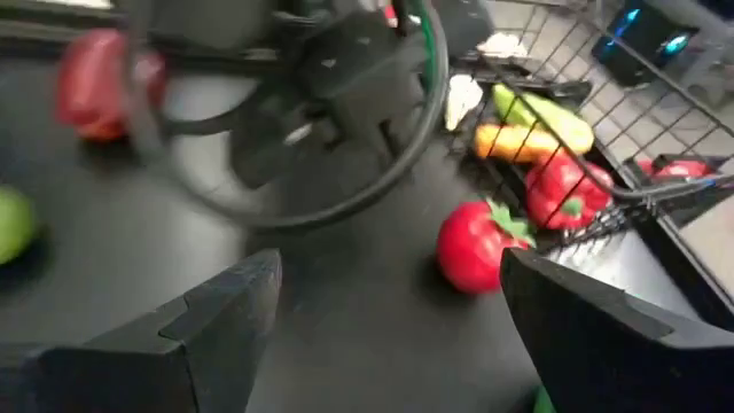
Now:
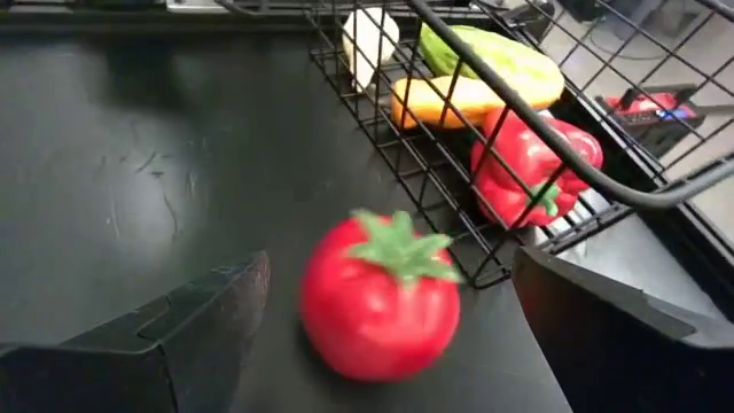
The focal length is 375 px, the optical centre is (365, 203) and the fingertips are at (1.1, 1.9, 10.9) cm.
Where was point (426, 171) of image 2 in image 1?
[499, 186]
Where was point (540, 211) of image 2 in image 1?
[571, 218]
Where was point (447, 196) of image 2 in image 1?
[511, 203]
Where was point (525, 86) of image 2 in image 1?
[567, 138]
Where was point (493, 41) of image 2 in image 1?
[547, 107]
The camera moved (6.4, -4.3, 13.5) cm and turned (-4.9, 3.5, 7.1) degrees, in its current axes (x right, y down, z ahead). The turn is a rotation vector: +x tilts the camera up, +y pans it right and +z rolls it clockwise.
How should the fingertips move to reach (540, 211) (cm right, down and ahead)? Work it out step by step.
Match in image 1: (571, 218)
Lens distortion: small
Corrected for the turn = (571, 218) rotated by (4.9, -3.5, -7.1) degrees = (541, 163)
Parallax in y = 163 - 211 = -48 px
Pixels from centre = 163 - 203 = -40 px
Depth = (focal length * move down - pixels from centre * move ahead) / parallax = (375 * (-4.3) - (-40) * 13.5) / (-48) = (-1612.5 - (-540)) / (-48) = -1072.5 / (-48) = 22.3 cm
Right of the camera = (x - centre x) * depth / focal length = (540 - 365) * 22.3 / 375 = 10.4 cm
Down from the camera = (y - centre y) * depth / focal length = (211 - 203) * 22.3 / 375 = 0.5 cm
Offset = (right, down, depth) - fingertips = (10.4, 0.5, 22.3) - (1.1, 1.9, 10.9) = (9.3, -1.4, 11.4) cm
If I closed now, would that point be between the fingertips? no
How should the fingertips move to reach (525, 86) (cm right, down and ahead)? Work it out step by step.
Match in image 1: (567, 138)
Lens distortion: small
Corrected for the turn = (567, 138) rotated by (4.9, -3.5, -7.1) degrees = (531, 84)
Parallax in x = 531 - 525 = 6 px, too small to triangulate
Estimated depth: about 26.8 cm
Right of the camera = (x - centre x) * depth / focal length = (525 - 365) * 26.8 / 375 = 11.4 cm
Down from the camera = (y - centre y) * depth / focal length = (86 - 203) * 26.8 / 375 = -8.4 cm
Offset = (right, down, depth) - fingertips = (11.4, -8.4, 26.8) - (1.1, 1.9, 10.9) = (10.3, -10.3, 15.9) cm
If I closed now, would that point be between the fingertips? no
